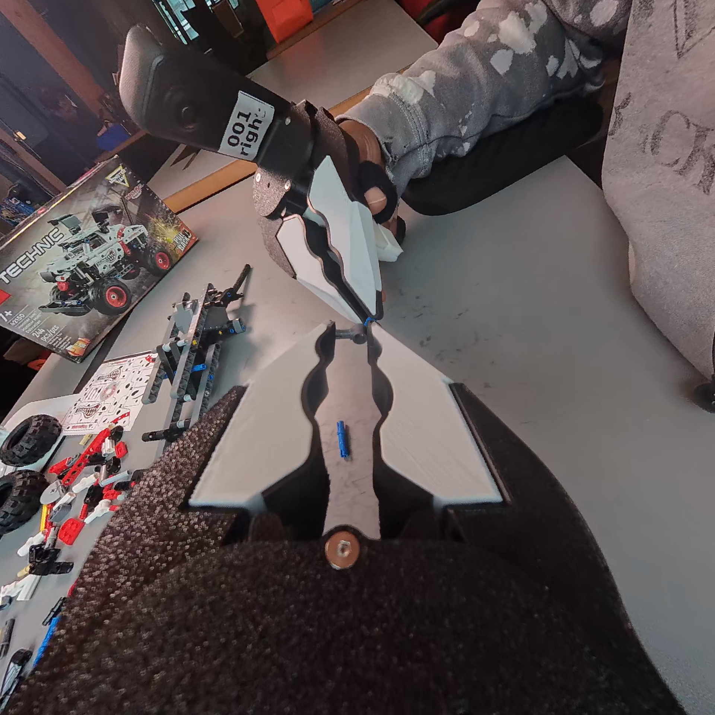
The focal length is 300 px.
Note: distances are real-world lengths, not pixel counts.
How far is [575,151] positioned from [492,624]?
36.3 centimetres

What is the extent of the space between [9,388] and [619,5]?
8.182ft

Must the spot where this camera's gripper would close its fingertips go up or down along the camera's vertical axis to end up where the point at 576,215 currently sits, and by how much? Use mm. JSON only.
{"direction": "up", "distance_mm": 93}

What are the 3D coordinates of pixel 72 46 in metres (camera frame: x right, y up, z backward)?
(-2.514, 2.744, -2.649)

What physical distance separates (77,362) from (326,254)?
1.484 feet

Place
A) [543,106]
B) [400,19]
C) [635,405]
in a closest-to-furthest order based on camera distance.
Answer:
[635,405] → [543,106] → [400,19]

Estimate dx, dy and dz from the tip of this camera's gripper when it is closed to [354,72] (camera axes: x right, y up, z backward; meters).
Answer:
(-0.006, 0.549, -0.441)

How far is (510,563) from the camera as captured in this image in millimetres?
53

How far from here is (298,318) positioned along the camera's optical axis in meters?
0.293

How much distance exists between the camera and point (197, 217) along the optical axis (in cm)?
59.3

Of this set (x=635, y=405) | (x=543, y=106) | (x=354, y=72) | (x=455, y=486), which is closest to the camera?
(x=455, y=486)

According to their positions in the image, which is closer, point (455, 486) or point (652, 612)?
point (455, 486)

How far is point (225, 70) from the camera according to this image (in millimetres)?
168

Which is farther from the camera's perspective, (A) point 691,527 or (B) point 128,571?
(A) point 691,527

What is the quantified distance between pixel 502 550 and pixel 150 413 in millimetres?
341

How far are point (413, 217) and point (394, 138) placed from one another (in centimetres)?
7.5

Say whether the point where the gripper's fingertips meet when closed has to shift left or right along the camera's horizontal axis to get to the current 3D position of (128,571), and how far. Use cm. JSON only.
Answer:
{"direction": "left", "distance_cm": 4.0}

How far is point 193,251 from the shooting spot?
50.4 centimetres

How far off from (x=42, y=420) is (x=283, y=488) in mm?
425

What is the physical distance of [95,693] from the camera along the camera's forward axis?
0.038 m

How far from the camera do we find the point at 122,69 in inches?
6.02

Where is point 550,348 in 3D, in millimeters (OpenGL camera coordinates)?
(116, 6, -181)

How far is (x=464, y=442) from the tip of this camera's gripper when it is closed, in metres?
0.088

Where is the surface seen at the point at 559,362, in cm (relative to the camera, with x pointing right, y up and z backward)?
(11.8, -0.3, -17.4)

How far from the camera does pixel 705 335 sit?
0.137 metres

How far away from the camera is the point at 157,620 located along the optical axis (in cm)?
4.3

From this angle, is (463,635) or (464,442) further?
(464,442)
